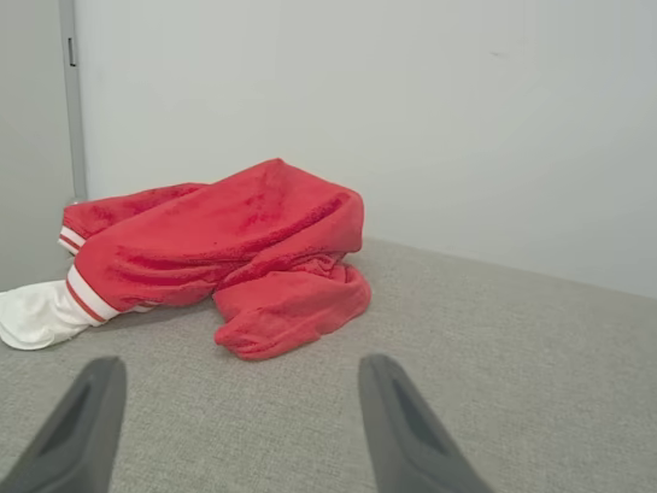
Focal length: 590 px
Question: I need the width of the sleeve near 285,306. Give it in cm. No need to be exact.
Answer: 5cm

Question: At what distance from the camera does the sleeve near 285,306 appear, in cm? No need to be exact.
Answer: 35cm

Question: How far is the garment from me, looking through this camera, in cm? No need to be exact.
Answer: 39cm

